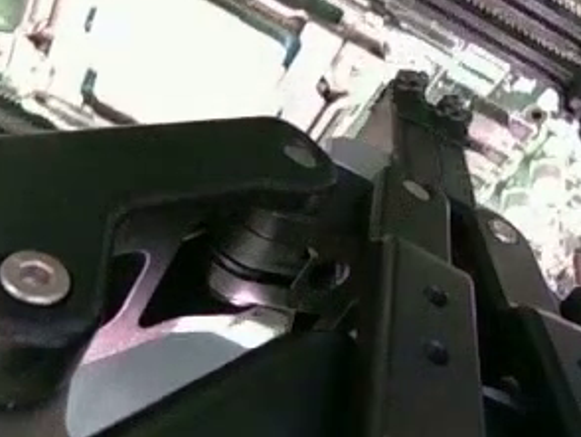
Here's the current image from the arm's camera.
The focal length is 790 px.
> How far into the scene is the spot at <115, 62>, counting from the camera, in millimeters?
around 194 millimeters
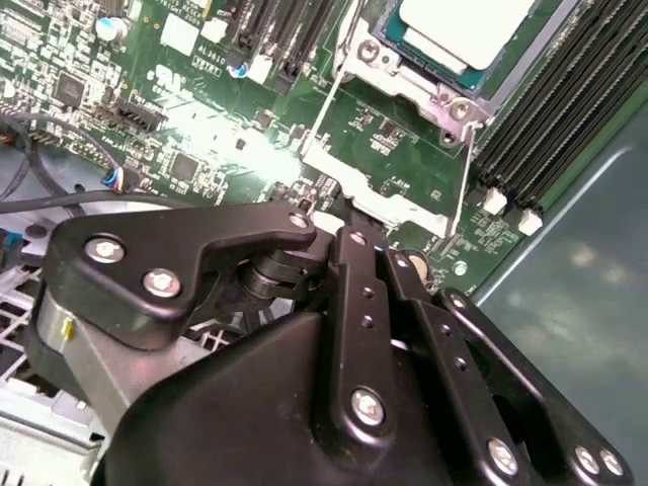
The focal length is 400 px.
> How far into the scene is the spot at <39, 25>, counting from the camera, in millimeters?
around 167 millimeters
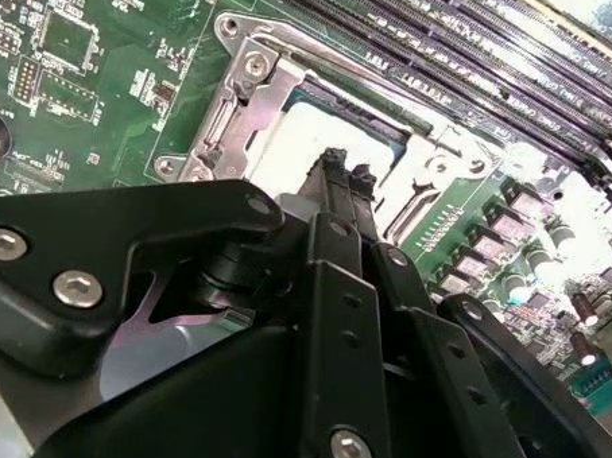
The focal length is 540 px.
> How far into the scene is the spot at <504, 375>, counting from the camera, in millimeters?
around 106 millimeters
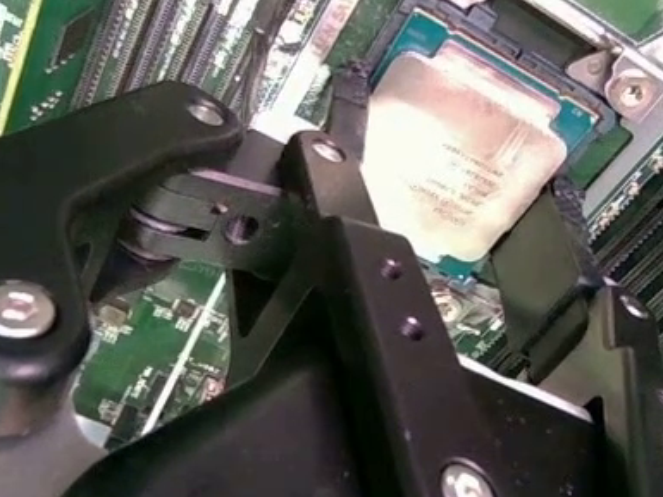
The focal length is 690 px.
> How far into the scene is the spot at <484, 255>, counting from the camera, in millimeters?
around 161 millimeters
